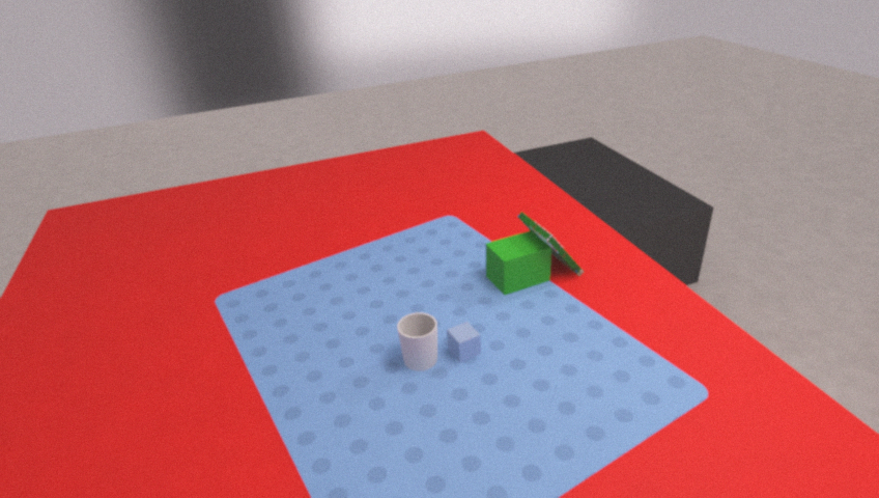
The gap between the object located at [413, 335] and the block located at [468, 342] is 0.6 inches.
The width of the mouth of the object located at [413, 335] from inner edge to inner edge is 1.8 inches.
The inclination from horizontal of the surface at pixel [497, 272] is 90 degrees.
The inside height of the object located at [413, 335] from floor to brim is 1.9 inches.
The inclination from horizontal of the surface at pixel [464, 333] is 1 degree.
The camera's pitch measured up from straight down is 59 degrees.
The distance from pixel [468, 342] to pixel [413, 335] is 2.9 inches.
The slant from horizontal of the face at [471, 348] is 90 degrees.
